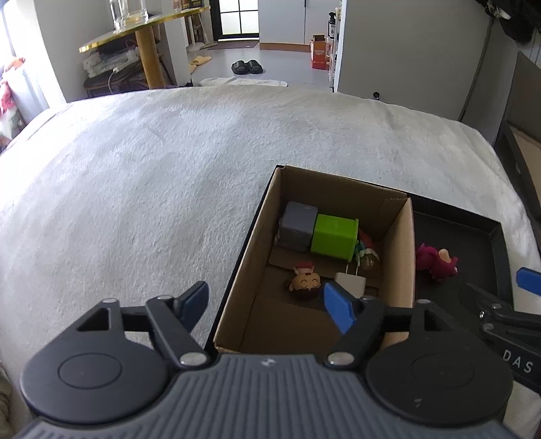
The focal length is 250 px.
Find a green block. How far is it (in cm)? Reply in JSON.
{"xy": [335, 233], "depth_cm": 26.2}
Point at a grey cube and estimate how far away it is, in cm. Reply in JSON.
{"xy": [296, 227], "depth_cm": 27.3}
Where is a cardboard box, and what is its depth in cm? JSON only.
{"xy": [320, 58], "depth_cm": 170.0}
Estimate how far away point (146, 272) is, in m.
0.301
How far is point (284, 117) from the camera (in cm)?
52.4
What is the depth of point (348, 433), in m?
0.035
